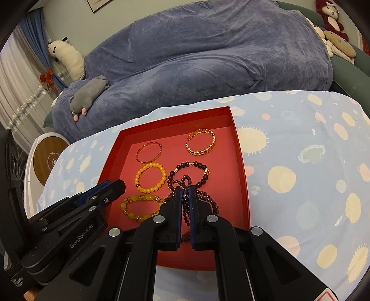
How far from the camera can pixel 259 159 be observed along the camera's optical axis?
8.23 inches

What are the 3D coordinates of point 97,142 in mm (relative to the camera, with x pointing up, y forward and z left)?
(47, 419, 297)

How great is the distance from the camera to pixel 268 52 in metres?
0.570

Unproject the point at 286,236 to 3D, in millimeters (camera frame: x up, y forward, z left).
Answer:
(-102, 128, -128)

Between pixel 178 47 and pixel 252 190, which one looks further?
pixel 178 47

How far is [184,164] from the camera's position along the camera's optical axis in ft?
0.802

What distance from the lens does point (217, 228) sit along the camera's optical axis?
0.218 feet

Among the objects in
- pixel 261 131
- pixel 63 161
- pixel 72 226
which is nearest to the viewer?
pixel 72 226

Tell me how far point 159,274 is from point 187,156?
0.661 feet

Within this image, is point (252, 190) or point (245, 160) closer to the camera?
point (252, 190)

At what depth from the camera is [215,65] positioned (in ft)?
2.098

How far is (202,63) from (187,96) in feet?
0.698

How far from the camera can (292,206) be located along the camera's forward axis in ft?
0.485

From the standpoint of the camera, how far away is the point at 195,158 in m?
0.250

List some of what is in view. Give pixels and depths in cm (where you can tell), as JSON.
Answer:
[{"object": "dark red bead strand", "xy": [185, 182]}, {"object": "red tray", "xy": [227, 166], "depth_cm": 22.1}, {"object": "round wooden-topped stool", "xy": [48, 155]}]

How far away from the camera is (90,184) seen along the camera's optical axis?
0.304 meters

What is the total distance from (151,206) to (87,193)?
110 mm

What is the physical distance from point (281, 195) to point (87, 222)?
0.220 meters
